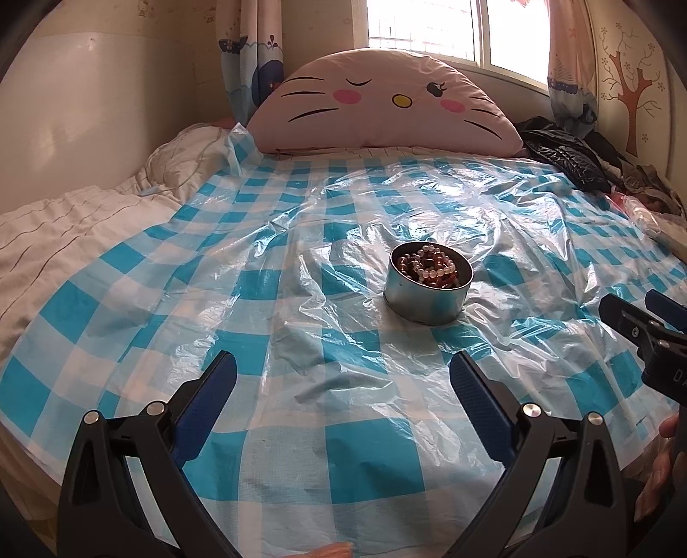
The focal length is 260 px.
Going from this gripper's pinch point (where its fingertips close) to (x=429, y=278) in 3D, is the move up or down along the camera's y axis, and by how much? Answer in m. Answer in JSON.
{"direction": "up", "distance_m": 0.036}

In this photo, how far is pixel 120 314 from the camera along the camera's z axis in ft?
0.64

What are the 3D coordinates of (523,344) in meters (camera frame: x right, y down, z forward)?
(0.186, 0.066, 0.219)

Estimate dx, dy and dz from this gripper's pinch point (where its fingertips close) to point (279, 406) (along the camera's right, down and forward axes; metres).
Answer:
(-0.044, 0.057, 0.043)

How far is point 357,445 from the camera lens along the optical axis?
143mm

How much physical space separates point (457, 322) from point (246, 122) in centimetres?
94.0

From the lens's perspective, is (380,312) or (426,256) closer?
(380,312)

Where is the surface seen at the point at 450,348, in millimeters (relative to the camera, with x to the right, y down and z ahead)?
(105, 67, 235)

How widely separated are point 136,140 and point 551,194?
1.26m

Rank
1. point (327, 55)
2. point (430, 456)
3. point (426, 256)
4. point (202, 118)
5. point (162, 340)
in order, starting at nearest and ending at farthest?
point (430, 456)
point (162, 340)
point (426, 256)
point (327, 55)
point (202, 118)

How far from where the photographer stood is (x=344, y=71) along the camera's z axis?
745mm

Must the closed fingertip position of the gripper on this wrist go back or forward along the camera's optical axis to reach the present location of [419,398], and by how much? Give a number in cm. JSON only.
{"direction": "forward", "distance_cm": 5.1}

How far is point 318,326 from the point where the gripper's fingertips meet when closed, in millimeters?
126

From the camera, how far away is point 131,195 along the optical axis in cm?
40.9

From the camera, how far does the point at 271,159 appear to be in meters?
0.79

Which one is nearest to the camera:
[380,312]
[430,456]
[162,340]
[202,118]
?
[430,456]

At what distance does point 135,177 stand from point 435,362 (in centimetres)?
89.5

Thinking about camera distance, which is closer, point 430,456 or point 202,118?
point 430,456

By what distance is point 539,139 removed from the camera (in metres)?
0.77

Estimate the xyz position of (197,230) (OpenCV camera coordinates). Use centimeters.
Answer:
(-24.7, -8.4, 40.3)

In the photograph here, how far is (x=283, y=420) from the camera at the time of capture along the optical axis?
0.532 feet

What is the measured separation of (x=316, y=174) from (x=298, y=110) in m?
0.30

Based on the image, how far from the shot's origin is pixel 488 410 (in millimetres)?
72

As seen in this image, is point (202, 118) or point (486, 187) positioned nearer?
point (486, 187)

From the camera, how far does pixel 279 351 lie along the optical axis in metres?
0.23

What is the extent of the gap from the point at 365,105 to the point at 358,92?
0.06 metres
